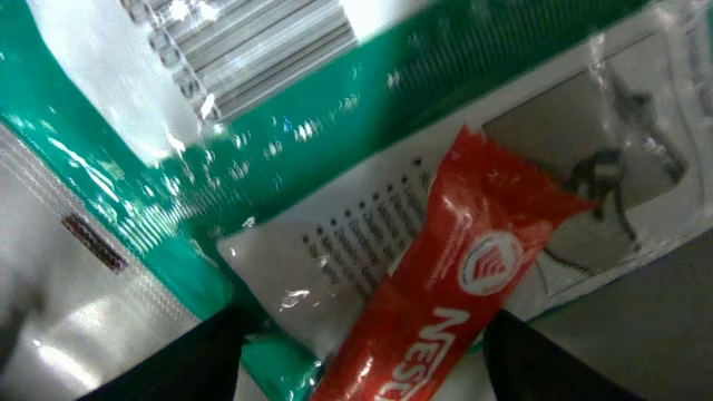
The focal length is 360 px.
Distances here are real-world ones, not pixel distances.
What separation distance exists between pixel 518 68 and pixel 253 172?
5.9cm

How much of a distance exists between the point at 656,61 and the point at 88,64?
11.2 cm

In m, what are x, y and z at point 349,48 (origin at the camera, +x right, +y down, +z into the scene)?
(-0.002, -0.030, 0.071)

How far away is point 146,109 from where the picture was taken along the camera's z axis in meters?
0.070

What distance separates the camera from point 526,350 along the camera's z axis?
71mm

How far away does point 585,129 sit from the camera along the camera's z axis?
0.079m

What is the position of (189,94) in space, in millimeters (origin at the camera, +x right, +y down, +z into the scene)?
(-33, -21, 69)

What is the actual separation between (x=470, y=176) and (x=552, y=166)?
2.0 cm

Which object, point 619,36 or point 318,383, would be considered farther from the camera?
point 318,383

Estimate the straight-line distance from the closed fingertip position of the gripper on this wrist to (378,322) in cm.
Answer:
1.2

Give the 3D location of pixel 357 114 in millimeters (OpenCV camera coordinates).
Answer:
(0, -18, 74)

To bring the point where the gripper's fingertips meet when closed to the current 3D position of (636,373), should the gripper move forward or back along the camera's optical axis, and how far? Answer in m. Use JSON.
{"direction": "forward", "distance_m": 0.020}

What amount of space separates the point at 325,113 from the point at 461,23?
0.032 m

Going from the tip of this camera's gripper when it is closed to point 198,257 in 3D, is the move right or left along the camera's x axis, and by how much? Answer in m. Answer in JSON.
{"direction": "left", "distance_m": 0.036}

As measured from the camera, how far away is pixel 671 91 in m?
0.077

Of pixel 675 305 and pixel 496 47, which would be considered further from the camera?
pixel 675 305

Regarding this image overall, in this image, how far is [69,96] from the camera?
0.068m

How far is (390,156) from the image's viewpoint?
0.256 feet

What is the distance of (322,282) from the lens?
0.281 feet

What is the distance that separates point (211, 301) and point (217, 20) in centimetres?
6.3

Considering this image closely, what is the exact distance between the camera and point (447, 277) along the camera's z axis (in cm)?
8.1

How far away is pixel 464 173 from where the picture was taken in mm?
79

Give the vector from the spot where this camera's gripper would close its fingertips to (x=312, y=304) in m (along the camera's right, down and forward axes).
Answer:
(-0.010, -0.009, -0.008)
